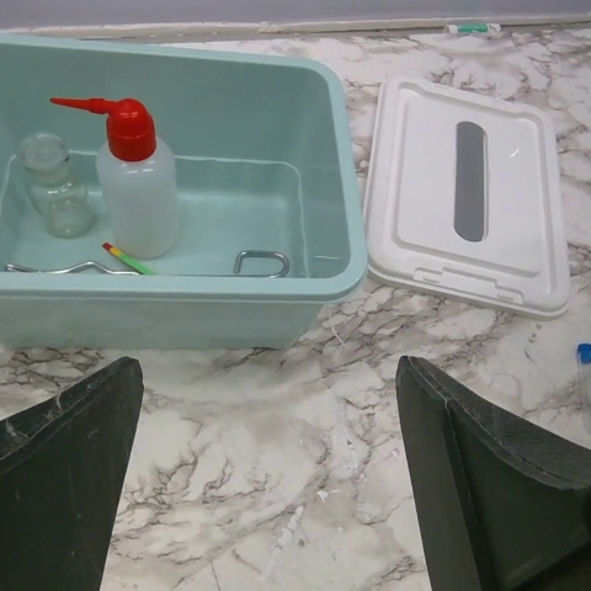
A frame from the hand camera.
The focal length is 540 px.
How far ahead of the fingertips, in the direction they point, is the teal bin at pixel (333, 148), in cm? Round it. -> Around 26 cm
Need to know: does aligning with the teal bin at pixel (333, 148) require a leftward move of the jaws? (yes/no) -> No
